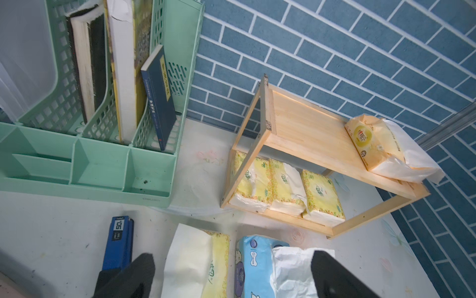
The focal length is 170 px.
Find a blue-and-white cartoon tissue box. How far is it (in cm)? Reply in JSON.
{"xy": [253, 268], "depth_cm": 28.9}
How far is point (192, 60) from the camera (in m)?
0.341
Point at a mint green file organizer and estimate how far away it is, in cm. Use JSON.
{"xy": [50, 139], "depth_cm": 28.2}
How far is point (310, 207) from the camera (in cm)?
39.8
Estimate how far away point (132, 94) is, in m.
0.307
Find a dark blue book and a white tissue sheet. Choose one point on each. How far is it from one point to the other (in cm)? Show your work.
Dark blue book: pixel (152, 69), depth ≈ 31.9 cm
White tissue sheet: pixel (189, 257), depth ≈ 27.2 cm
Offset in the image plane ≈ 31.9 cm
Depth offset = 31.9 - 27.2 = 4.7 cm
Distance = √(offset in the image plane² + depth offset²) = √(31.9² + 4.7²) = 32.2 cm
